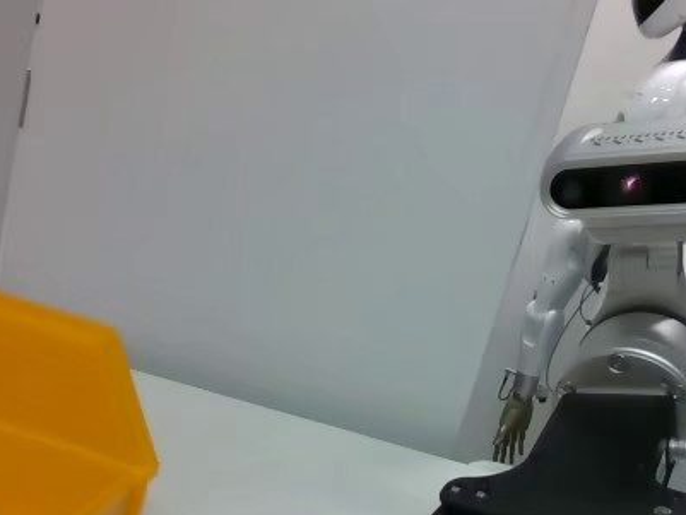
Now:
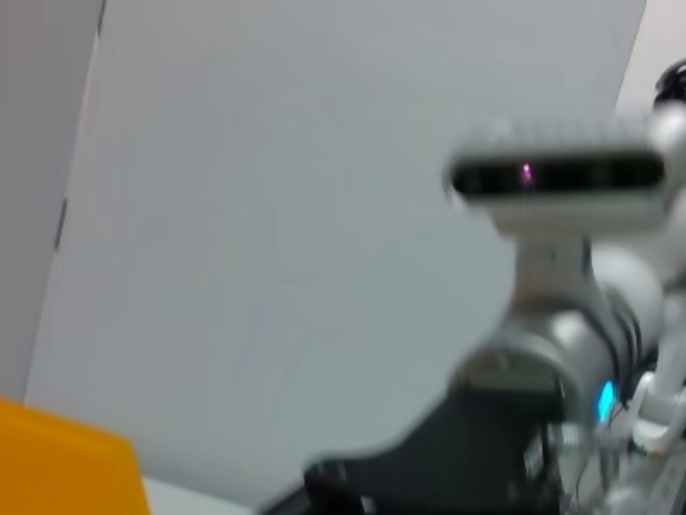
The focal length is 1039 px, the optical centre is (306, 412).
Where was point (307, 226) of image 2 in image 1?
[286, 102]
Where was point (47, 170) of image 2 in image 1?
[9, 41]
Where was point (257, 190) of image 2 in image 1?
[233, 63]
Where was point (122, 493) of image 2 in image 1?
[111, 385]
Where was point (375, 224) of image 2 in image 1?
[358, 100]
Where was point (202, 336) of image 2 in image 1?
[178, 220]
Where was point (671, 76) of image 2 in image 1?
out of view
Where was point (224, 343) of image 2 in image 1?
[202, 227]
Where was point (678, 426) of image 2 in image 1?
hidden
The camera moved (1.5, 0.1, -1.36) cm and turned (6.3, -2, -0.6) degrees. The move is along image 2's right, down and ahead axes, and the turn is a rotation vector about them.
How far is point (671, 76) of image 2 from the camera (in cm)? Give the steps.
In image 1: out of view, so can't triangulate
Depth ≈ 196.2 cm
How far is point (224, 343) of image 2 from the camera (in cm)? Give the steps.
In image 1: (202, 227)
Lens distortion: small
Without the rotation = (202, 227) rotated by (-6.3, 2, 0.6) degrees = (241, 343)
Shift in x = 241 − 224 = 17 px
Pixels from centre = 241 − 306 = -65 px
Depth = (focal length × move right − pixels from centre × move ahead) / shift = (1039 × 1.5 − (-65) × (-1.36)) / 17 = (1558.5 − 88.4) / 17 = 1470.1 / 17 = 86.5 cm
